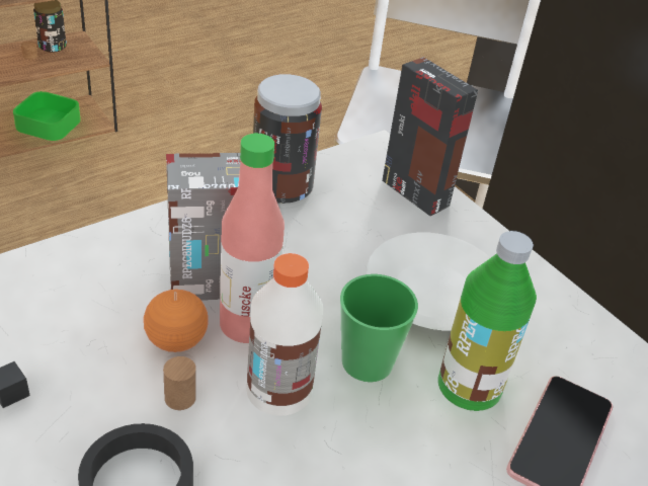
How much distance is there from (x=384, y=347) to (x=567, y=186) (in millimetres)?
660

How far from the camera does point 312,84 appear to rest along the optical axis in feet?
3.302

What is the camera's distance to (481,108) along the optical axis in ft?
7.242

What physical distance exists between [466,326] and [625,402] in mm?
219

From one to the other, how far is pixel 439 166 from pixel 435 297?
0.170 meters

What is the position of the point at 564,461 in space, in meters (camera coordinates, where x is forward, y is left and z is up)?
(0.792, -0.229, -0.208)

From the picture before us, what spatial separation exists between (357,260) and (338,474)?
295 mm

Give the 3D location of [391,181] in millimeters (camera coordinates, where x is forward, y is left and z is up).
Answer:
(1102, -89, 81)

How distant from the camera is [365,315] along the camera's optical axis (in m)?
0.869

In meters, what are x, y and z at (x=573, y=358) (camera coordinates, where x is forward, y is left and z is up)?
(0.905, -0.272, -0.126)

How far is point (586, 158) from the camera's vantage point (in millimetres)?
1292

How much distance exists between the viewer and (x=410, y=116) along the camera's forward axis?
1026mm

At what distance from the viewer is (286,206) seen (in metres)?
1.057

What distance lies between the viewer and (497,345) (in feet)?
2.542

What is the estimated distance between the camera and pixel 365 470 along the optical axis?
30.48 inches

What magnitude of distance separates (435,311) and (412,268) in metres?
0.071

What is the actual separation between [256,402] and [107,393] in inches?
5.60

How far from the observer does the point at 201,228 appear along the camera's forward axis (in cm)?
85.2
